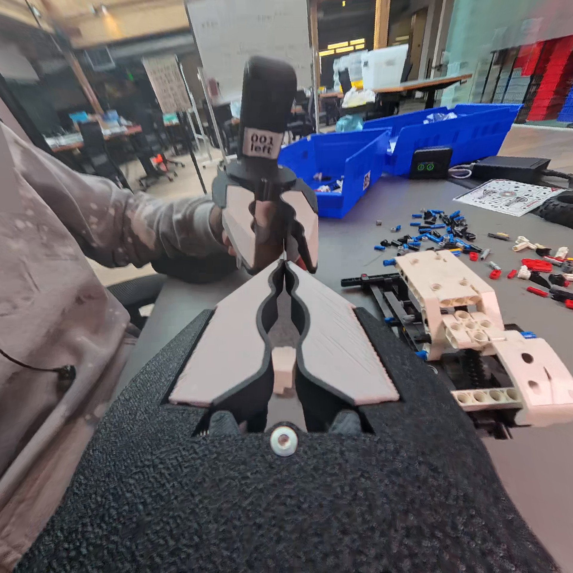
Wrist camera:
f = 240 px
As far as I can tell, point 571,29 is 2.88 meters from the camera.
Depth-wise, of point 289,352 and point 171,263, the nearer is point 289,352.
Looking at point 544,318 and point 334,108, the camera sits closer to point 544,318.
Between point 550,110 and point 110,121, the one closer to the camera is point 550,110.
